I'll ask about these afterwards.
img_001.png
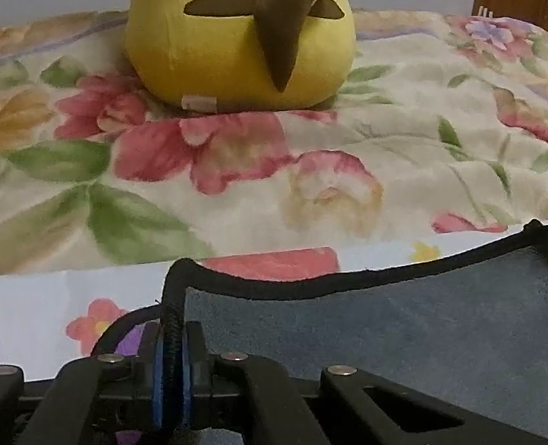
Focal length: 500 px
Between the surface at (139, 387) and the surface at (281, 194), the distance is 27 cm.
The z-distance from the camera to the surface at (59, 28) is 58 cm.
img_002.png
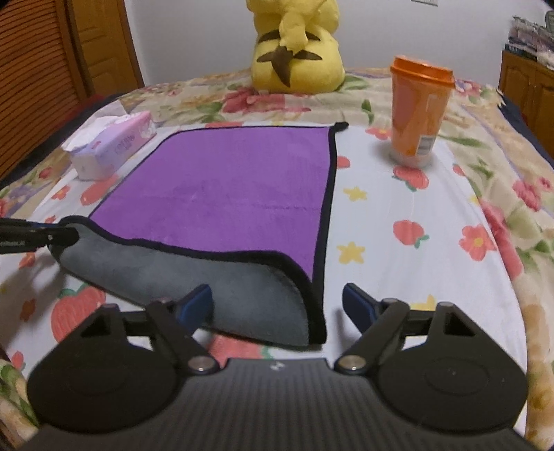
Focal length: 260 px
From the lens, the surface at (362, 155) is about 32 cm away.
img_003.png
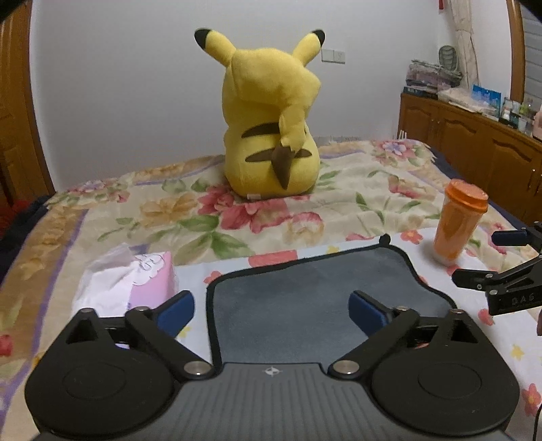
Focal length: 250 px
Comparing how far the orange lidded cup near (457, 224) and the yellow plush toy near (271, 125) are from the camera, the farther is the yellow plush toy.
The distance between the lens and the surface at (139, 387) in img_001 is 10 cm.
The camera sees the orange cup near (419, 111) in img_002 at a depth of 24 cm.
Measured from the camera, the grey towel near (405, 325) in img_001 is 23 cm away.
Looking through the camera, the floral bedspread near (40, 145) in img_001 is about 37 cm away.
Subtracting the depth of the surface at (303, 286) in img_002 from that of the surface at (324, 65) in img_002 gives 37 cm.
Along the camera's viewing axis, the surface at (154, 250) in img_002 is 21 cm out.
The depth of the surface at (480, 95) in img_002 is 55 cm.
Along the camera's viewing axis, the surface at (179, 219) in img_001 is 32 cm out.
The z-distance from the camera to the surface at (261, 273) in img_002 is 17 cm.
